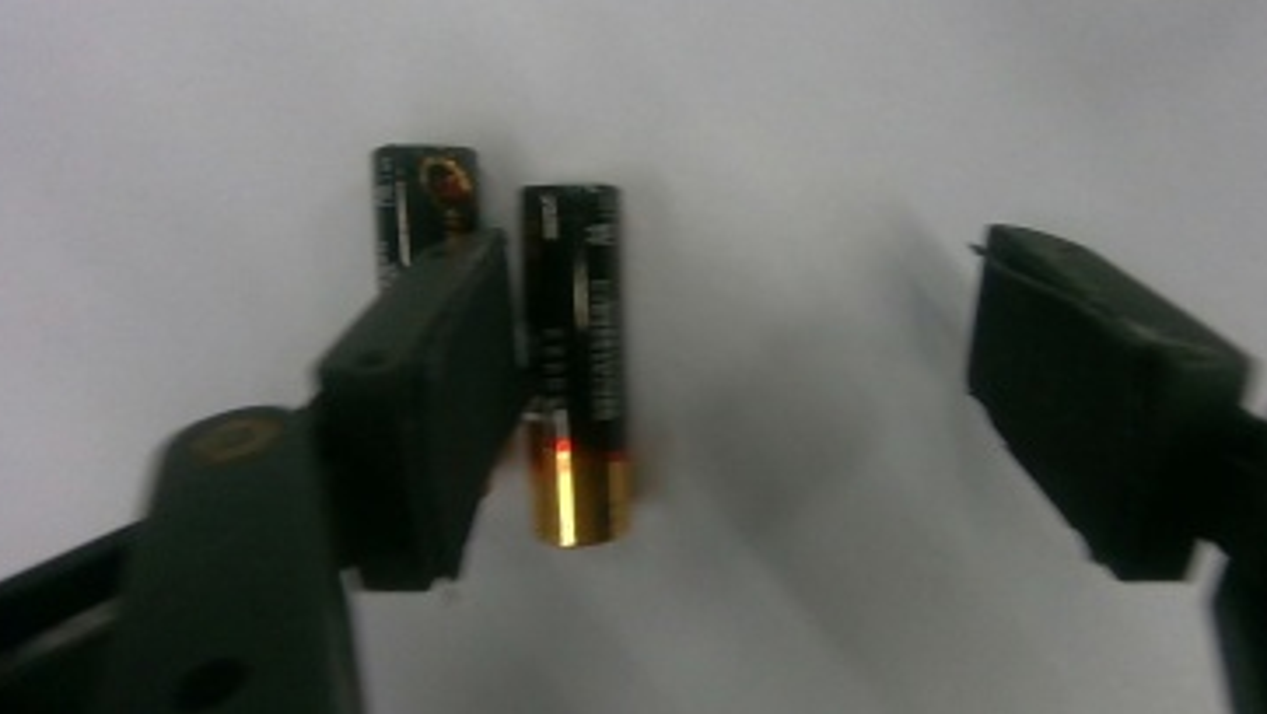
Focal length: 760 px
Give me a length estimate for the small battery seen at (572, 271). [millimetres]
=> 49 mm
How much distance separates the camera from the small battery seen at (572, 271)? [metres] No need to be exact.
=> 0.10 m
